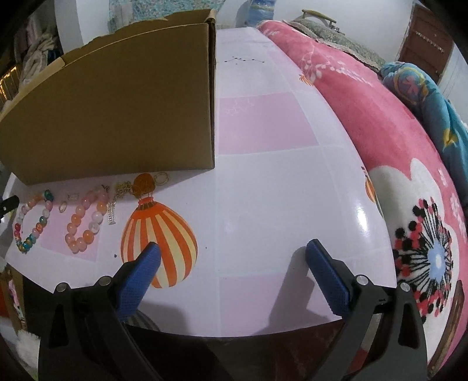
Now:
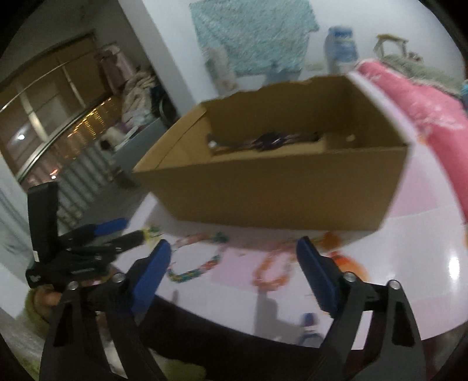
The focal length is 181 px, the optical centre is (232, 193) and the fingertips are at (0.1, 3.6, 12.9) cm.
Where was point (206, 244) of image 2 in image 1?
[40, 206]
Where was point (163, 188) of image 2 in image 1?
[1, 150]
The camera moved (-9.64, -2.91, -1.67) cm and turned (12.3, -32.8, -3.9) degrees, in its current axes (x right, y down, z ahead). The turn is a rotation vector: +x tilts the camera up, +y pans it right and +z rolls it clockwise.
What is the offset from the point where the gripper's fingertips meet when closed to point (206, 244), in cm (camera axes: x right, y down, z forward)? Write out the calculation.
In image 1: (40, 206)
Lens distortion: too large to triangulate
Depth ≈ 23.4 cm
Right of the camera ≈ -3.5 cm
Down from the camera ≈ 6.8 cm
From the fingertips = (right, down, depth) - fingertips = (-3.5, 6.8, 23.4) - (0.1, 3.6, 12.9) = (-3.6, 3.2, 10.5) cm
Would the fingertips close on that exact spot? no
